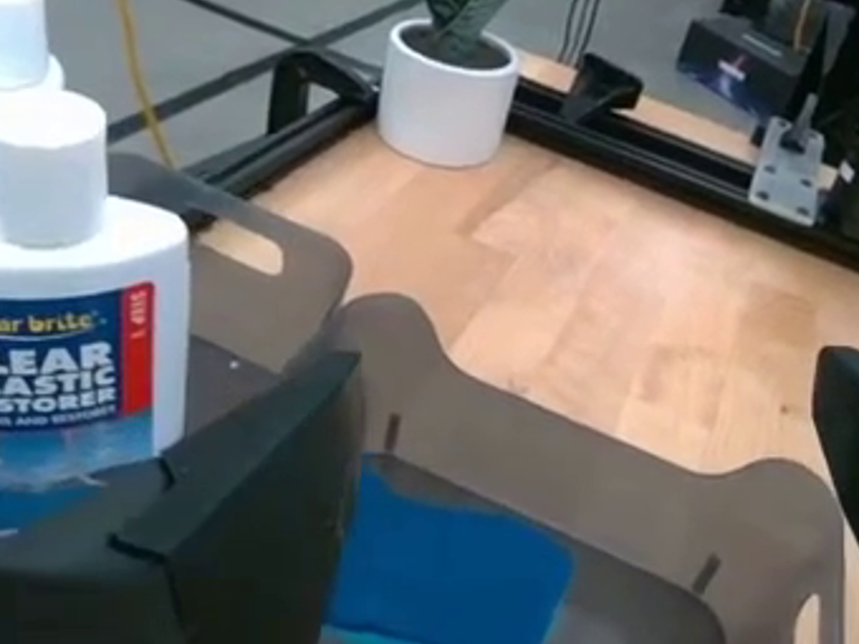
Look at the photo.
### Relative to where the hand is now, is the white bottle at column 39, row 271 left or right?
Left

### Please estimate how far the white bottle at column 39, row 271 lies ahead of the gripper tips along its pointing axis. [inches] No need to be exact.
Approximately 3 inches

